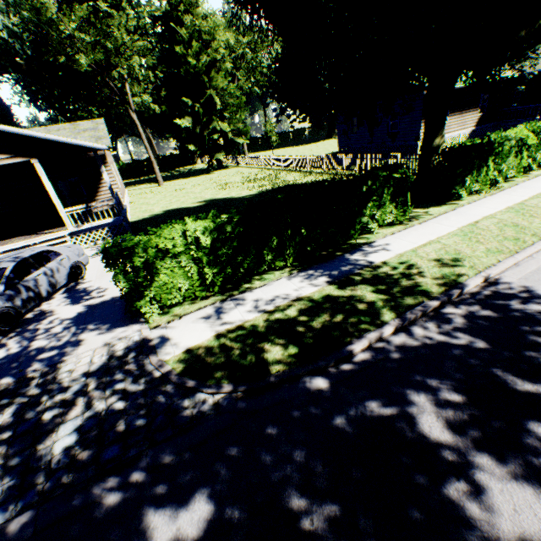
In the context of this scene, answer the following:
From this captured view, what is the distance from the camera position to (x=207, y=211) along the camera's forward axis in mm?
17094

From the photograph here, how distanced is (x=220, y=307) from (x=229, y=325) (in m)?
0.86

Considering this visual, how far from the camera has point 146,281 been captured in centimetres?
670

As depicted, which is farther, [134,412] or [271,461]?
[134,412]

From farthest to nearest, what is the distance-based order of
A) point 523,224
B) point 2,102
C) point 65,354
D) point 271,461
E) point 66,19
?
1. point 2,102
2. point 66,19
3. point 523,224
4. point 65,354
5. point 271,461

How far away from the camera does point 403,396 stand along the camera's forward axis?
13.4 feet

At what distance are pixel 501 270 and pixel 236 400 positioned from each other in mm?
6708

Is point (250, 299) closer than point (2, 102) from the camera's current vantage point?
Yes

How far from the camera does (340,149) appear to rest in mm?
30078

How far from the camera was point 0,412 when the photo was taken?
5.10 metres

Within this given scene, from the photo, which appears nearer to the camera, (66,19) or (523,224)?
(523,224)

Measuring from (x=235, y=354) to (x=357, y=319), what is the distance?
2609 millimetres

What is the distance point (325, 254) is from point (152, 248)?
516 centimetres

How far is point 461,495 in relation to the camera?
296 centimetres

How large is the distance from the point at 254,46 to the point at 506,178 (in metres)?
37.0

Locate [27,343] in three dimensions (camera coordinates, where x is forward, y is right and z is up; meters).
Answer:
(7.11, -6.38, -1.92)

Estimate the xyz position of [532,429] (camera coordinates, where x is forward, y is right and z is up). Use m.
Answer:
(3.40, 3.29, -2.01)

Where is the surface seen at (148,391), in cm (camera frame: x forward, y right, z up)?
(491, -222, -220)

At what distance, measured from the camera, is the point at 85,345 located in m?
6.60

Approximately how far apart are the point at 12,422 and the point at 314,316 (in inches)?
233

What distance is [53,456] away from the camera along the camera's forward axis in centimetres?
411

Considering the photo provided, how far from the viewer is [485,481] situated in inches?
119

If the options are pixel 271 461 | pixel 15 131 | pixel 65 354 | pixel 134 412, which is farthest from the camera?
pixel 15 131
